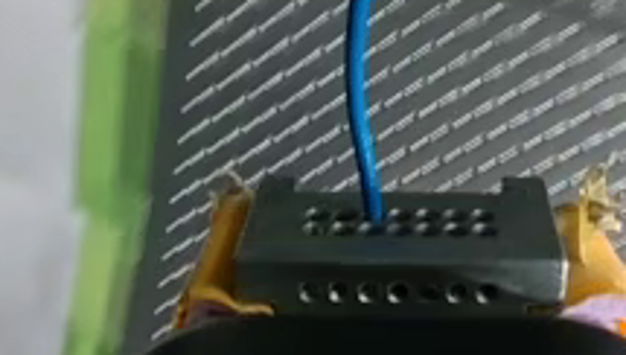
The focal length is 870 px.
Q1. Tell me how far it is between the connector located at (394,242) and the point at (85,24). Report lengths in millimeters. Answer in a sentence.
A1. The Euclidean distance from the connector located at (394,242) to the point at (85,24) measures 449 millimeters.

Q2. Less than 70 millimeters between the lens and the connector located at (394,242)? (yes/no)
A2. No

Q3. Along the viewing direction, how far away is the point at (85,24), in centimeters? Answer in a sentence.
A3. From where the picture was taken, the point at (85,24) is about 52.8 centimeters away.

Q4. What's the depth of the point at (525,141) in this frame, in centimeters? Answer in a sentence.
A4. The point at (525,141) lies at roughly 45.7 centimeters from the camera.

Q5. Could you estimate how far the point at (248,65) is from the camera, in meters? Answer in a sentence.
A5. The point at (248,65) is at a depth of 0.499 meters.

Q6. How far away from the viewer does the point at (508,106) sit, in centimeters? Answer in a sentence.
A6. The distance from the camera to the point at (508,106) is 45.4 centimeters.

